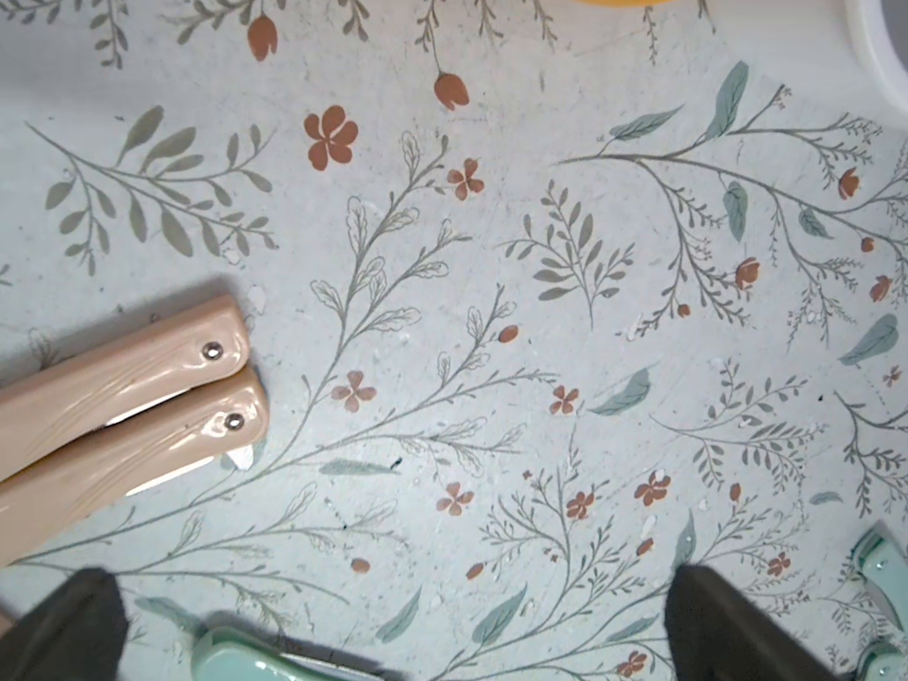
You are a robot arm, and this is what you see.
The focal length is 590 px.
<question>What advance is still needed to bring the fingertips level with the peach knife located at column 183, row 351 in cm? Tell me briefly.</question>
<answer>8.2 centimeters.</answer>
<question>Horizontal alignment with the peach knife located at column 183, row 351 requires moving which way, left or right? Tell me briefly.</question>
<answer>My answer: left.</answer>
